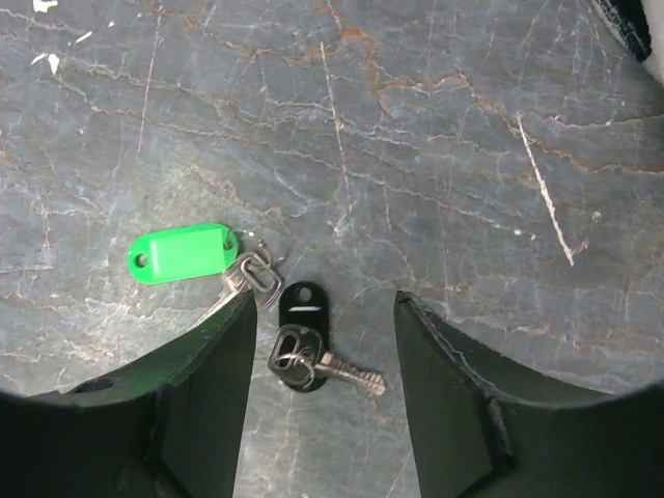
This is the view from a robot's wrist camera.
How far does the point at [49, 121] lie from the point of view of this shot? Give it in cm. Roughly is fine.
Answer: 19 cm
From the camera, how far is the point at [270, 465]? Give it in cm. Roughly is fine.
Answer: 20 cm
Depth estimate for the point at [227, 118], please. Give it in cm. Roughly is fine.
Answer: 19 cm
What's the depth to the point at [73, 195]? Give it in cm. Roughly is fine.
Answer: 19 cm
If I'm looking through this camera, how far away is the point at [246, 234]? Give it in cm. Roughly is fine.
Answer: 19 cm
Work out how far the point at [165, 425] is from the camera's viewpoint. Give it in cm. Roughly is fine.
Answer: 6 cm
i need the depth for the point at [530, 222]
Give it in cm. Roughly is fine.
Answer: 19 cm
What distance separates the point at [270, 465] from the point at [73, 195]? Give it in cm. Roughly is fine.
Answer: 15 cm
